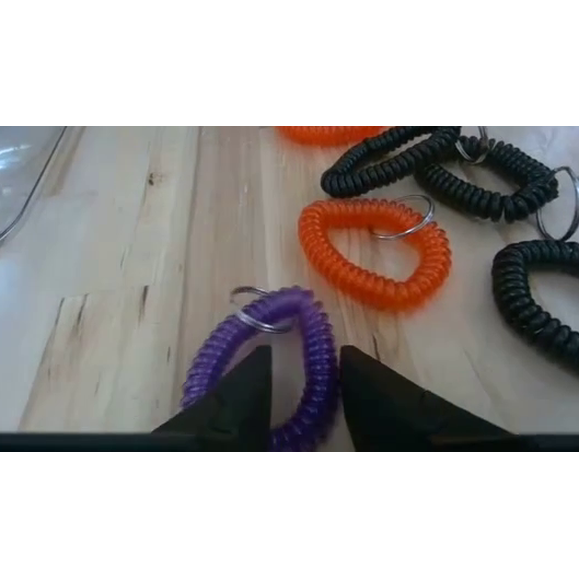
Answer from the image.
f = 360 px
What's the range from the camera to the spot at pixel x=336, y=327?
12.5 cm.
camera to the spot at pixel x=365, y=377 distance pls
I'd estimate 8.4 cm.
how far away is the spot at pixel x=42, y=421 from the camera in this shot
I'd say 11.8 cm.
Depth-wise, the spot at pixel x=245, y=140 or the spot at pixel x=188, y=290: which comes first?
The spot at pixel x=188, y=290 is closer to the camera.
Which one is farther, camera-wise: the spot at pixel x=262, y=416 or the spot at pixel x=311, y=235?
The spot at pixel x=311, y=235 sits farther back.
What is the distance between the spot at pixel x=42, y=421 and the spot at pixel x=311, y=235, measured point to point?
Close to 11.9 cm.
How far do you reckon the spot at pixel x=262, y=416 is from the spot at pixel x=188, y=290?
approx 7.7 cm
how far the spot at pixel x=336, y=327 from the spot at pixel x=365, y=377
Roughly 4.2 cm in a straight line.
